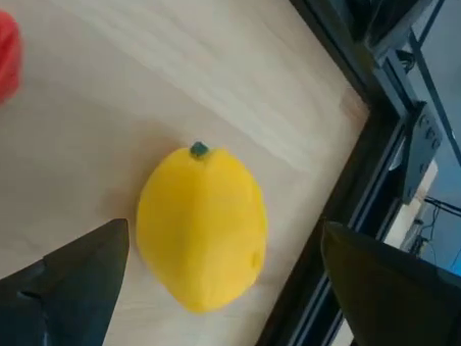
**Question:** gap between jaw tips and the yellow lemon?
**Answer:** 0.5 inches

